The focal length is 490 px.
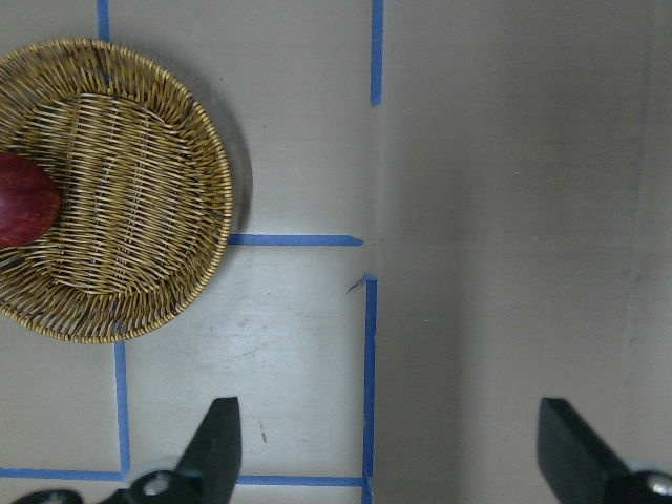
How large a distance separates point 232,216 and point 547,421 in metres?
0.35

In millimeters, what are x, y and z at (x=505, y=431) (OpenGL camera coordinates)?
(153, -171, -466)

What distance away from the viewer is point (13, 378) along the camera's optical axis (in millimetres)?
465

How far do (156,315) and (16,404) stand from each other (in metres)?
0.19

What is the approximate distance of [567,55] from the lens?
41.1 cm

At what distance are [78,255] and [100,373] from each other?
115 millimetres

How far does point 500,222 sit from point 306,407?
24.8cm

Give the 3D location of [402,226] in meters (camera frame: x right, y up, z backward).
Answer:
(0.051, 0.022, -0.437)

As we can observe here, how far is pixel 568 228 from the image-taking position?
1.426 ft

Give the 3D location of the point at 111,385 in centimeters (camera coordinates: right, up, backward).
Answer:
(-22.1, -12.8, -46.4)

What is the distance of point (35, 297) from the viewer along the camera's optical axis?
427 mm

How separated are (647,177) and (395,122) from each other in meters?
0.23

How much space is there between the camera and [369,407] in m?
0.46

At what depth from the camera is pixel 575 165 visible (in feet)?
1.40

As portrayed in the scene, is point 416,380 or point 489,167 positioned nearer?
point 489,167

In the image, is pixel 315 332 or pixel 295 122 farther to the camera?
pixel 315 332

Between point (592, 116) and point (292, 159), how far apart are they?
260 mm

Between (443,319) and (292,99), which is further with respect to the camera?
(443,319)

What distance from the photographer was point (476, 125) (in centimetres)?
42.2

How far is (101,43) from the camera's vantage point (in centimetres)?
37.9

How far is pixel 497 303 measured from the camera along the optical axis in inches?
17.59
